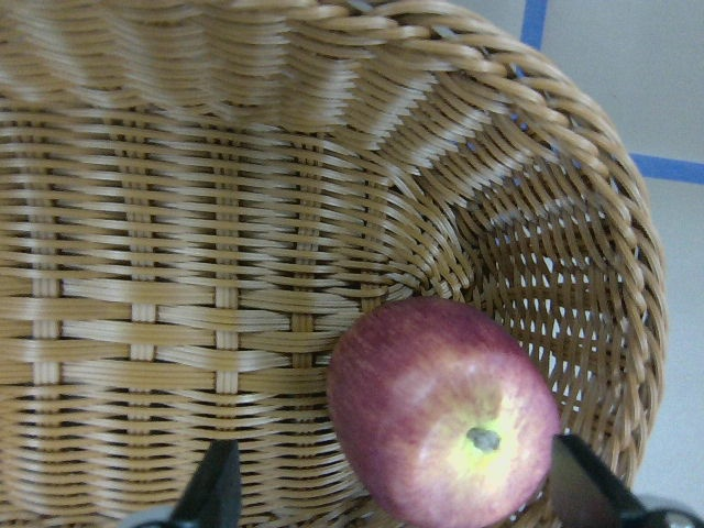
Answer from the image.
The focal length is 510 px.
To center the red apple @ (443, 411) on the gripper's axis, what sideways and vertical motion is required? 0.6 inches to the right; 0.5 inches up.
